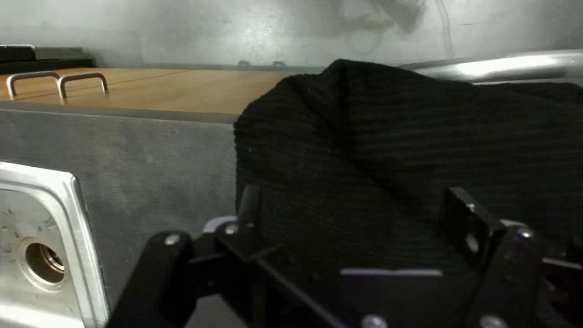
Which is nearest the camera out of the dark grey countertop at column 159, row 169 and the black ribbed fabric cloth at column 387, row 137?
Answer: The black ribbed fabric cloth
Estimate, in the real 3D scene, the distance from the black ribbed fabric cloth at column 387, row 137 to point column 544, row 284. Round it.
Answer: 6 inches
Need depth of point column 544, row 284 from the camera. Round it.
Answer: 5 inches
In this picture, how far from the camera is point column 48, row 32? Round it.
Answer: 47 inches
